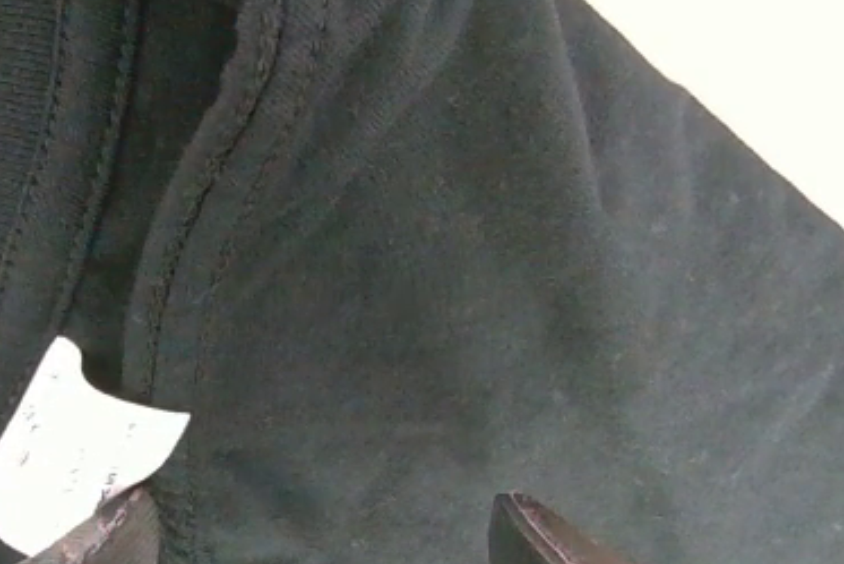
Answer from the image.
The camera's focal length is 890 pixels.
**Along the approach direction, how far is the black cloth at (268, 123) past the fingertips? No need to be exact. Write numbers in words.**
Three centimetres

